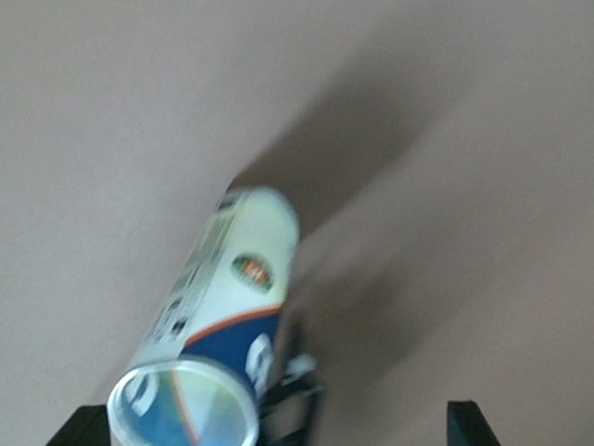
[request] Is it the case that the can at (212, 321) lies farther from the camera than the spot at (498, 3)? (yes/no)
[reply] No
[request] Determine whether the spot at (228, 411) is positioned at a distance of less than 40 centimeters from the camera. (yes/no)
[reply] Yes
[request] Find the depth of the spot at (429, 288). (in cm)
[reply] Around 48.5 centimeters
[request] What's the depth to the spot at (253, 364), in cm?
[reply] Around 30.5 centimeters
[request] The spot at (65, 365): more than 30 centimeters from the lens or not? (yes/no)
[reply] Yes
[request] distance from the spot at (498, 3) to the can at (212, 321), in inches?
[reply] Around 10.8 inches
